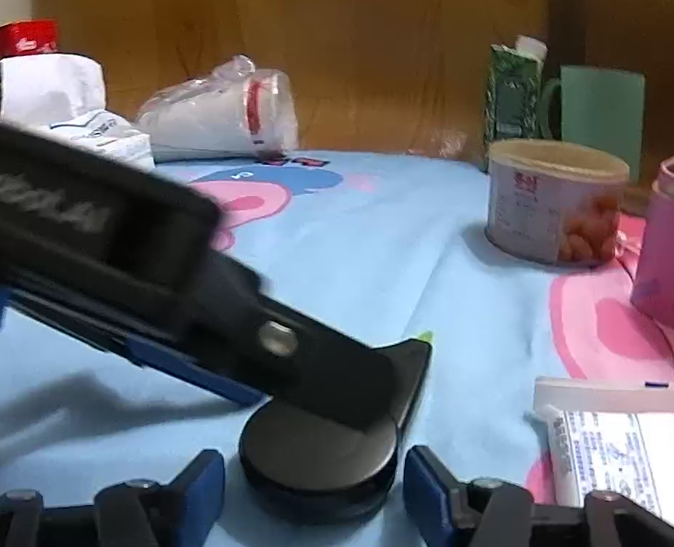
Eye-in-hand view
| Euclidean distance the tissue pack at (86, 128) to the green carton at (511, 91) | 374 mm. |
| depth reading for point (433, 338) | 216 mm. |
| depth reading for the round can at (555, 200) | 264 mm. |
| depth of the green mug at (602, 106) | 407 mm. |
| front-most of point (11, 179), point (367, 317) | Point (11, 179). |
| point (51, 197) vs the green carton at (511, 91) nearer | Point (51, 197). |
